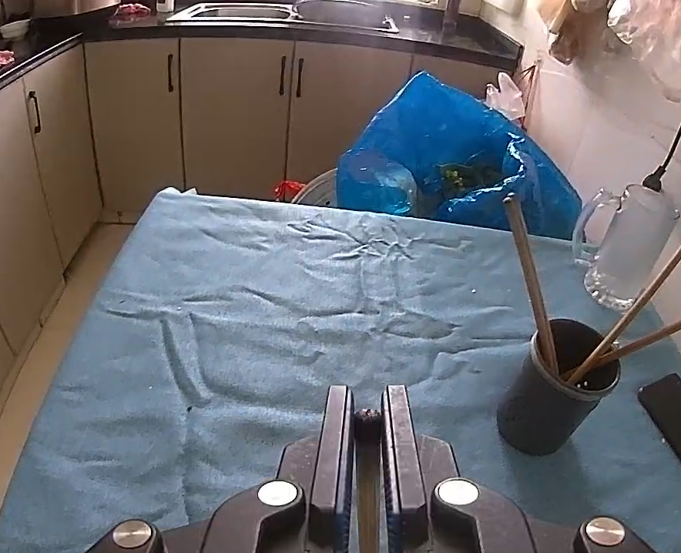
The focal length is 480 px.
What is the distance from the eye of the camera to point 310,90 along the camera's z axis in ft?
4.702

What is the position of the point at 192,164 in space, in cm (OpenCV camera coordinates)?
(-53.3, -39.8, 160.4)

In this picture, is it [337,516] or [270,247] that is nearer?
[337,516]

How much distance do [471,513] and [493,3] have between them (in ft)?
5.948

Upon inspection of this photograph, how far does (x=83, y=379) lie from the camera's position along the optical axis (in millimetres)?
382

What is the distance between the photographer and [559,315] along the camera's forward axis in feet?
1.741

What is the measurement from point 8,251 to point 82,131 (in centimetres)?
55.9

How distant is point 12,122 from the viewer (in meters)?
0.999

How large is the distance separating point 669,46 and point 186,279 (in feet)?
2.611

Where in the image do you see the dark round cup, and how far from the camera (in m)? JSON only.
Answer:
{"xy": [557, 401], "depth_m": 0.331}

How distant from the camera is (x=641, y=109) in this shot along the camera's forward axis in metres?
0.741

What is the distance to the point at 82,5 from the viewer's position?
3.842ft

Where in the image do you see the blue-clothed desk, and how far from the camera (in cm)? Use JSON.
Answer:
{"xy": [257, 332], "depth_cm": 46.0}

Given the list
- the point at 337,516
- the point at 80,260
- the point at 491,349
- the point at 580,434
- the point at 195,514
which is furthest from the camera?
the point at 80,260

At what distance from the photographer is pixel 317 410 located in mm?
399

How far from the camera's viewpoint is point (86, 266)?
1.555 m

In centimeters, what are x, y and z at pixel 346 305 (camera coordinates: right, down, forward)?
(0.6, 3.1, 50.5)

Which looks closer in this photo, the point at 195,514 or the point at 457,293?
the point at 195,514

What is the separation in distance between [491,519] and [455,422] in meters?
0.352
